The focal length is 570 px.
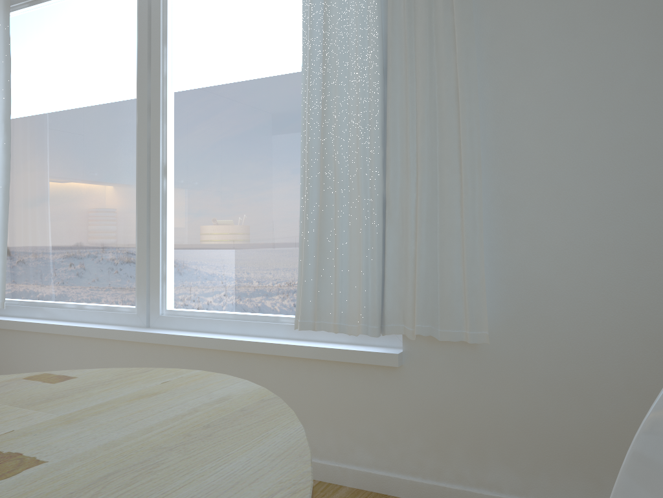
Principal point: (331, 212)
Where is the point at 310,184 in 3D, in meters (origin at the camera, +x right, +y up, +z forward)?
(-0.08, 0.11, 2.30)

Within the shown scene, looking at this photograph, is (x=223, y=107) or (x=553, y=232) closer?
(x=553, y=232)

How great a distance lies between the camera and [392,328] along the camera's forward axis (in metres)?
2.11

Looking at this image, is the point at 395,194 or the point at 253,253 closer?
the point at 395,194

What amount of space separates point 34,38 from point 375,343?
2.71m

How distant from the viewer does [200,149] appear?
279 cm

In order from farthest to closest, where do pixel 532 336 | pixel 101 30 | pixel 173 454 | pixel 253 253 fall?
pixel 101 30 → pixel 253 253 → pixel 532 336 → pixel 173 454

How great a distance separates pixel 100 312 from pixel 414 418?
177 cm

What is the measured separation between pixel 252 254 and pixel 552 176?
1.34m

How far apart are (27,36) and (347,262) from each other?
2.57 m

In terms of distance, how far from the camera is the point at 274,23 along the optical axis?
2.62m

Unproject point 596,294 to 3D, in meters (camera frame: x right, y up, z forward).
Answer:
(0.88, -0.27, 1.89)

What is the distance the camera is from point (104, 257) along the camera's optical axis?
3063 mm

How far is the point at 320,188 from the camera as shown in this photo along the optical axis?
91.3 inches

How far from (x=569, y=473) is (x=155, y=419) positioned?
162 centimetres

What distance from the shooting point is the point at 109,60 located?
3.10 m

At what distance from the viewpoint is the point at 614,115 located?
6.19 feet

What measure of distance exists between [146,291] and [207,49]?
124 centimetres

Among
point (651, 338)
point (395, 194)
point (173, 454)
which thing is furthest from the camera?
point (395, 194)

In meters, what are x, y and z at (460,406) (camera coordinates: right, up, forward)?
(0.47, -0.70, 2.08)

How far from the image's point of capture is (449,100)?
6.82 feet

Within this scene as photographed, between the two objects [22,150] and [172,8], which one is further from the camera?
[22,150]

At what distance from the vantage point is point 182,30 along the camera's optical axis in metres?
2.87
